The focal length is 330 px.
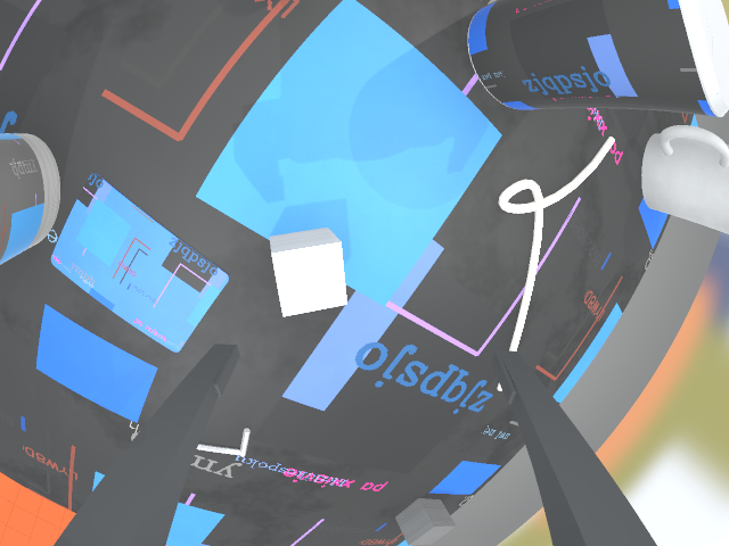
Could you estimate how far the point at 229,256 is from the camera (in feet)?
0.475

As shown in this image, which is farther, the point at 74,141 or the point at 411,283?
the point at 411,283

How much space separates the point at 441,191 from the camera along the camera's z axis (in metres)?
0.166

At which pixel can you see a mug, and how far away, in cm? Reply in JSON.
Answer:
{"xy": [688, 175], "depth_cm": 17.2}

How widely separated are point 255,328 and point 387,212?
0.291 ft

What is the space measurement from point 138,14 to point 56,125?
0.207 feet

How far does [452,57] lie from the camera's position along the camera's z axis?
0.142 metres

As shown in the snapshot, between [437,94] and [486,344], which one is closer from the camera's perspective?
[437,94]

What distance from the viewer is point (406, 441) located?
229 millimetres

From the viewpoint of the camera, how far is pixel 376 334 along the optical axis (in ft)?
0.605

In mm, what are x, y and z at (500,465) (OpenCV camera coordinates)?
(150, 212, 300)

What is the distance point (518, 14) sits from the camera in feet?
0.326

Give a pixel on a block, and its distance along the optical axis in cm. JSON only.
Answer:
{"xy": [309, 271], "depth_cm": 13.0}

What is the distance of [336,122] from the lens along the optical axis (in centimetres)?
13.9

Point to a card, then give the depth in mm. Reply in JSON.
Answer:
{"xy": [136, 265], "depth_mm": 130}

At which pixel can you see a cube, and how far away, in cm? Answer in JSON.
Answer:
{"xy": [425, 521], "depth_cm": 24.9}

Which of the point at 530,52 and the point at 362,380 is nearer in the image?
the point at 530,52

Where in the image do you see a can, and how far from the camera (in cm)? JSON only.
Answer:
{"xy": [604, 55], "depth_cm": 7.5}

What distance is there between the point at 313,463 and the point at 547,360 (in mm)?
209

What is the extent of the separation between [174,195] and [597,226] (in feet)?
0.933

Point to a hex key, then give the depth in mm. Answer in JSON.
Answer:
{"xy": [229, 451], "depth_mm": 180}

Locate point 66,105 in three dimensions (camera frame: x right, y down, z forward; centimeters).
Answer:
(-13.6, -7.7, 9.4)

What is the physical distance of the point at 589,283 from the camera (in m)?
0.237
